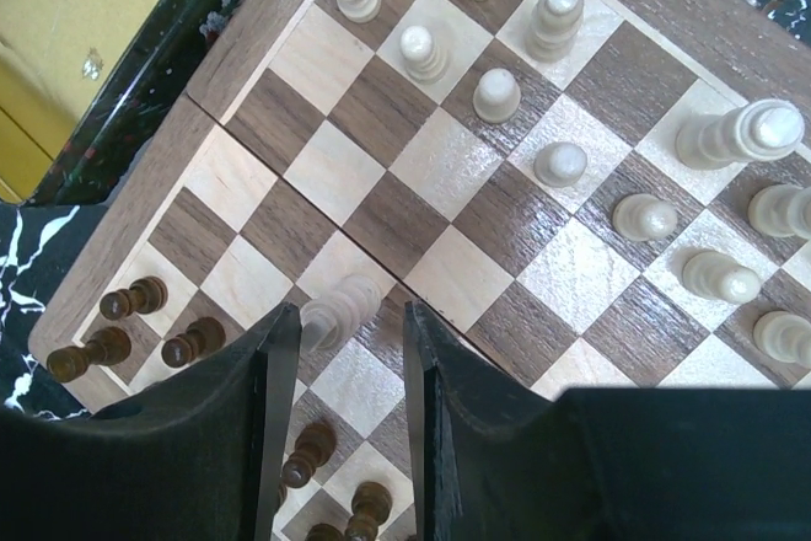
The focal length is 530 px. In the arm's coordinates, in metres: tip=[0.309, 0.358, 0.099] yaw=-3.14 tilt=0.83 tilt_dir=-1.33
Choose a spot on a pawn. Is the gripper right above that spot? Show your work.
Pawn: at (789, 341)
Spot straight below the gripper: (389, 287)
Offset right in the image ≈ 0.128 m
Offset up in the image ≈ -0.010 m
Image right, in the arm's axes = (cos(yaw), sin(yaw)) = (cos(-3.14), sin(-3.14)) = (-1.000, -0.002)
Image up, in the arm's axes = (-sin(yaw), cos(yaw)) = (0.002, -1.000)
Move = offset right × image right + offset up × image up = 0.128 × (-1.000, -0.002) + (-0.010) × (0.002, -1.000) = (-0.128, 0.010) m
Target = tip + move = (0.309, 0.358) + (-0.128, 0.010) = (0.181, 0.368) m
Length of the move = √((-0.128)² + 0.010²) = 0.128 m
Lined up (within 0.02 m)? 0.128 ≥ 0.02, so no
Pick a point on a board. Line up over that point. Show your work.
Board: at (326, 171)
Spot straight below the gripper: (389, 287)
Offset right in the image ≈ -0.024 m
Offset up in the image ≈ 0.044 m
Image right, in the arm's axes = (cos(yaw), sin(yaw)) = (cos(-3.14), sin(-3.14)) = (-1.000, -0.002)
Image up, in the arm's axes = (-sin(yaw), cos(yaw)) = (0.002, -1.000)
Move = offset right × image right + offset up × image up = -0.024 × (-1.000, -0.002) + 0.044 × (0.002, -1.000) = (0.024, -0.044) m
Target = tip + move = (0.309, 0.358) + (0.024, -0.044) = (0.333, 0.314) m
Length of the move = √(0.024² + (-0.044)²) = 0.050 m
Lined up already (within 0.02 m)? 0.050 ≥ 0.02, so no
